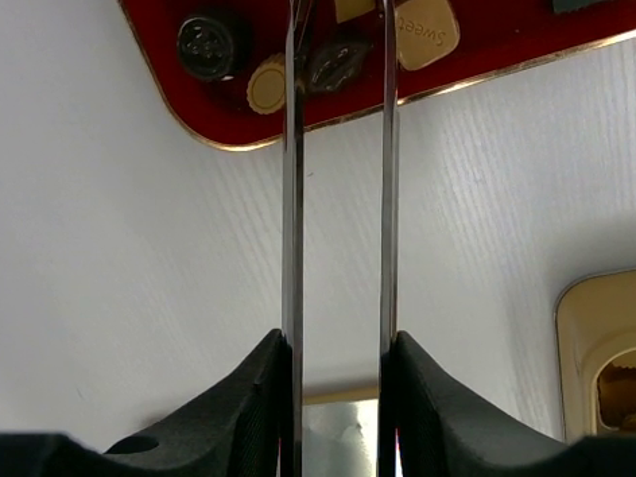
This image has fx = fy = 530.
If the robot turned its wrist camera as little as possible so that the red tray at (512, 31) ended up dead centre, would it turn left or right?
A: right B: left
A
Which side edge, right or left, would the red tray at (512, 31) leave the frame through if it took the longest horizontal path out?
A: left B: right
A
